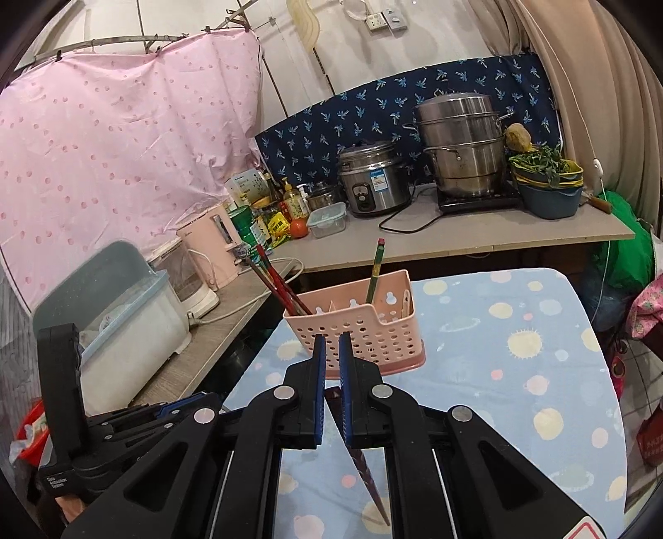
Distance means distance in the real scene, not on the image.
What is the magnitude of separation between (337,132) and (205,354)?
3.389ft

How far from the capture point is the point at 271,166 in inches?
49.57

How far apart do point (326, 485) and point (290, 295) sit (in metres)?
0.286

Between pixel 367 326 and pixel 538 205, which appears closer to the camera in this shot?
pixel 367 326

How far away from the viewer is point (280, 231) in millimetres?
1051

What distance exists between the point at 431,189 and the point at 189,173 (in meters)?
1.008

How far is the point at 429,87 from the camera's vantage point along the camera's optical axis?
2.532 feet

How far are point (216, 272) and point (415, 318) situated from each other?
0.650m

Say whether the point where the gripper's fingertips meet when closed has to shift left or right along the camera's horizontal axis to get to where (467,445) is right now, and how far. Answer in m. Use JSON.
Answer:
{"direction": "right", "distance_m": 0.035}

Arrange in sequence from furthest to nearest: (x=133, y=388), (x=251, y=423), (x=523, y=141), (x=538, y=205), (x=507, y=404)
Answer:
(x=523, y=141) → (x=538, y=205) → (x=133, y=388) → (x=507, y=404) → (x=251, y=423)

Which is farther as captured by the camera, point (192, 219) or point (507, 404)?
point (192, 219)

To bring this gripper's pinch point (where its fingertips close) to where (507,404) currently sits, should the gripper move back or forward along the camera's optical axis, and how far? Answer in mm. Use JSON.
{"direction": "forward", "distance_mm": 120}

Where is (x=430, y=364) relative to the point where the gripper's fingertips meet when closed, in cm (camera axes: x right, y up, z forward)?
(15.1, -9.7, 23.7)

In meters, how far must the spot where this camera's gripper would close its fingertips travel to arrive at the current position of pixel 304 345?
0.280

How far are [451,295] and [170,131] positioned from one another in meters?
1.102

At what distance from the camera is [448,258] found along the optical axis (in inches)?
23.30

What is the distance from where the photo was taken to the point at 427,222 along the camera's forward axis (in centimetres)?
73.5

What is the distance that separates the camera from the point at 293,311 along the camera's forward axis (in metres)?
0.390

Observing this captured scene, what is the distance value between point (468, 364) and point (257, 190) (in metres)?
1.184

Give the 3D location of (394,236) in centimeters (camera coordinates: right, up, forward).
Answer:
(18.0, 12.3, 73.1)

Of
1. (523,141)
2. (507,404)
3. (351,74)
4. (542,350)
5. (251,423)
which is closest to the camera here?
(251,423)

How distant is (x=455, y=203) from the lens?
693 millimetres

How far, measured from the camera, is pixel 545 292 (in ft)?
1.215

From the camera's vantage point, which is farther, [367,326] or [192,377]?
[192,377]

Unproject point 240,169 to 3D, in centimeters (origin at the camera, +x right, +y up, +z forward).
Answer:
(-46.2, 54.7, 114.6)

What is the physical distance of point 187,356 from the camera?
505 millimetres

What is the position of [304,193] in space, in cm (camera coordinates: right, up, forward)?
(-14.1, 41.8, 120.7)
